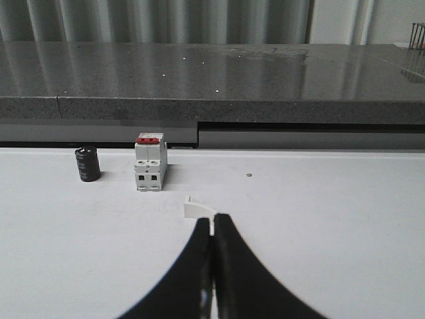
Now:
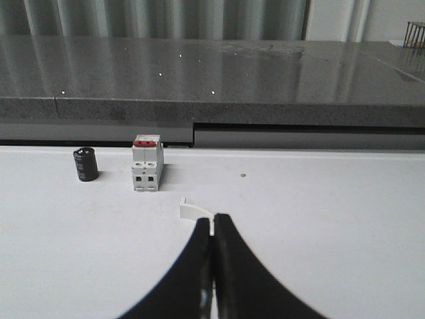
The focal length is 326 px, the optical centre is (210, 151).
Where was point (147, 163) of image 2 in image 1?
[150, 161]
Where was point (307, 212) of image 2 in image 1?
[317, 210]
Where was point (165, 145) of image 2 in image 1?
[168, 146]
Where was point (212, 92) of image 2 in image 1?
[216, 91]
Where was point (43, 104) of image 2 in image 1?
[45, 103]
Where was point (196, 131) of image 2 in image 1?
[200, 132]
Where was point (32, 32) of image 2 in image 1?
[36, 38]
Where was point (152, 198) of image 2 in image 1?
[155, 197]
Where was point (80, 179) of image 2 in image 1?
[82, 179]
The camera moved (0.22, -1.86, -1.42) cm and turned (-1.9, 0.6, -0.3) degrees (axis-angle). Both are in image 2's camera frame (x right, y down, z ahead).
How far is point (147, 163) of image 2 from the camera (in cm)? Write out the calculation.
Match in image 1: (150, 161)
Lens distortion: small
With the camera's turn undone = (150, 161) rotated by (1.9, -0.6, 0.3) degrees = (146, 150)
Disparity in y = 150 - 163 = -13 px
Pixels from centre = 150 - 151 = -1 px
Depth = (focal length * move down - pixels from centre * move ahead) / disparity = (326 * (-1.86) - (-1) * (-1.42)) / (-13) = (-606.36 - 1.42) / (-13) = -607.78 / (-13) = 46.8 cm
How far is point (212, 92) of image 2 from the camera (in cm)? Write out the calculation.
Match in image 1: (216, 91)
Lens distortion: small
With the camera's turn undone = (216, 91) rotated by (1.9, -0.6, 0.3) degrees = (213, 80)
Disparity in y = 80 - 92 = -12 px
Pixels from centre = 80 - 151 = -71 px
Depth = (focal length * move down - pixels from centre * move ahead) / disparity = (326 * (-1.86) - (-71) * (-1.42)) / (-12) = (-606.36 - 100.82) / (-12) = -707.18 / (-12) = 58.9 cm
